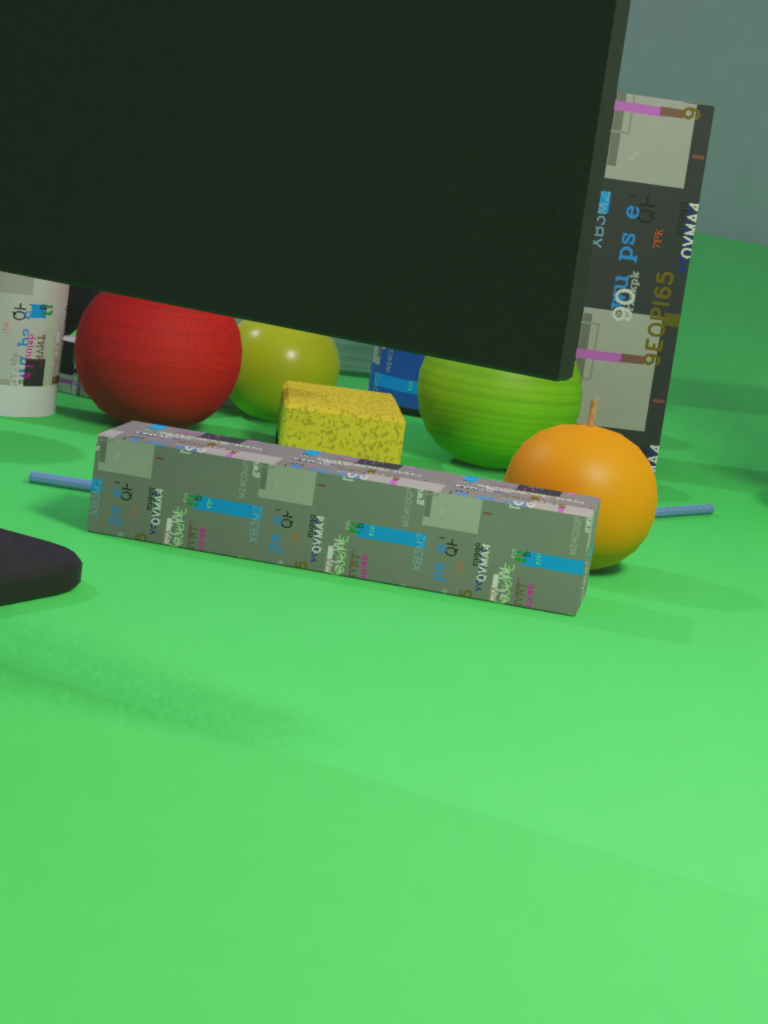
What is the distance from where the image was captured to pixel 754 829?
530mm

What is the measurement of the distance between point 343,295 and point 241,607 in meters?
0.180

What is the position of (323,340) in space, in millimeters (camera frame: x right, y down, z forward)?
(-31, -89, 1091)

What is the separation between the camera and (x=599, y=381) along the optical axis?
43.20 inches

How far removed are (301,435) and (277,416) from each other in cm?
13.1

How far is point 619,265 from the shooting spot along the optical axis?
1.087 metres

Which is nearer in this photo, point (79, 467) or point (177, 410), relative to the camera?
point (79, 467)

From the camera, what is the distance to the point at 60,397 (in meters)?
1.089

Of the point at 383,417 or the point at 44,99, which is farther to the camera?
the point at 383,417

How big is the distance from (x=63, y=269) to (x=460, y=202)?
12.4cm

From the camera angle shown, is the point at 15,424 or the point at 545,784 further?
the point at 15,424

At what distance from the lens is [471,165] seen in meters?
0.513

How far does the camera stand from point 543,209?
1.655ft

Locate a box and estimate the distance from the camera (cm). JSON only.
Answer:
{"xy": [344, 516], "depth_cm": 75.2}

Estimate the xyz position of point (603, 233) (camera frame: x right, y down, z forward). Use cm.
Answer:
(11.3, -14.3, 108.2)

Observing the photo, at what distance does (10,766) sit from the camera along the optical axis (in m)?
0.498

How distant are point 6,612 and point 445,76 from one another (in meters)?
0.227

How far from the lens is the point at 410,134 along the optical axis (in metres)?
0.521
